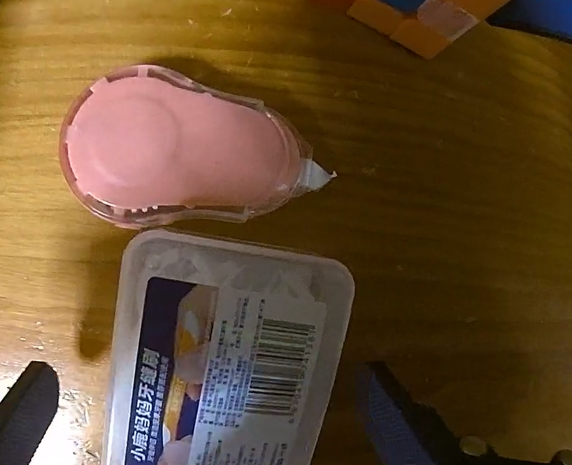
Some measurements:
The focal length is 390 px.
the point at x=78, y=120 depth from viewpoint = 10.0 cm
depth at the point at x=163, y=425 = 8.9 cm
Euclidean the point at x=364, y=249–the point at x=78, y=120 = 10.2 cm
